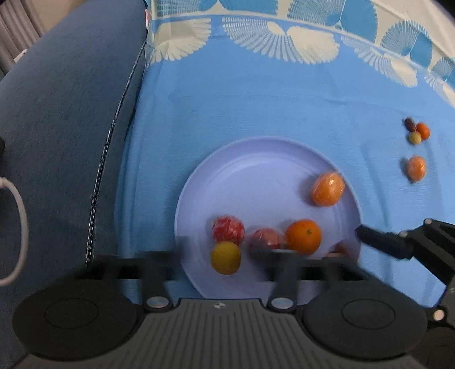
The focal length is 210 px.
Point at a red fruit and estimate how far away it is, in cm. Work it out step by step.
Location: (228, 228)
Edge pixels: (212, 226), (244, 232)
Span in pixels = sqrt((244 - 212)^2 + (232 - 226)^2) = 33 px
Physical span: about 3.1 cm
Depth = focal length * physical span / span in pixels = 210 * 3.1 / 33 = 19.7 cm
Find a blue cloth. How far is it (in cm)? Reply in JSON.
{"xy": [223, 94], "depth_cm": 30.3}
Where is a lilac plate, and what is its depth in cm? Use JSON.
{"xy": [259, 181], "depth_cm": 23.5}
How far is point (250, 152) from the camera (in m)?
0.24
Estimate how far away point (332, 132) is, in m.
0.27
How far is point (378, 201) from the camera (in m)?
0.23
